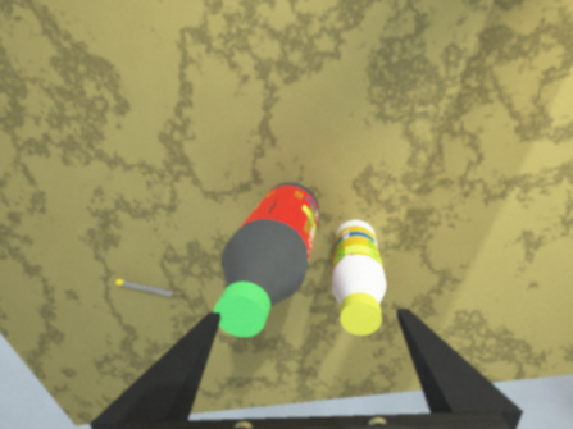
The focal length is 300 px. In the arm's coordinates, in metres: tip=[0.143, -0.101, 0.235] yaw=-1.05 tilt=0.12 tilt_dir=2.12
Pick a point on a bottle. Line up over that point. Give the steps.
Bottle: pixel (267, 258)
Spot straight below the gripper: (330, 187)
Error right in the image ~ -0.035 m
Error up in the image ~ -0.007 m
Image right, in the arm's axes = (cos(yaw), sin(yaw)) = (cos(-1.05), sin(-1.05)) = (0.498, -0.867)
Image up, in the arm's axes = (-sin(yaw), cos(yaw)) = (0.867, 0.498)
Move = error right * image right + error up * image up = -0.035 * (0.498, -0.867) + (-0.007) * (0.867, 0.498) = (-0.023, 0.027) m
Goal = tip + move = (0.143, -0.101) + (-0.023, 0.027) = (0.120, -0.074) m
Distance to move = sqrt((-0.023)**2 + 0.027**2) = 0.035 m
Lined up before the move (within 0.02 m)? 0.035 >= 0.02, so no
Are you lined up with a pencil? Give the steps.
Pencil: pixel (148, 288)
Spot straight below the gripper: (330, 187)
Error right in the image ~ -0.237 m
Error up in the image ~ -0.141 m
Image right, in the arm's axes = (cos(yaw), sin(yaw)) = (cos(-1.05), sin(-1.05)) = (0.498, -0.867)
Image up, in the arm's axes = (-sin(yaw), cos(yaw)) = (0.867, 0.498)
Move = error right * image right + error up * image up = -0.237 * (0.498, -0.867) + (-0.141) * (0.867, 0.498) = (-0.240, 0.135) m
Goal = tip + move = (0.143, -0.101) + (-0.240, 0.135) = (-0.097, 0.034) m
Distance to move = sqrt((-0.240)**2 + 0.135**2) = 0.275 m
Lined up (within 0.02 m)? 0.275 >= 0.02, so no
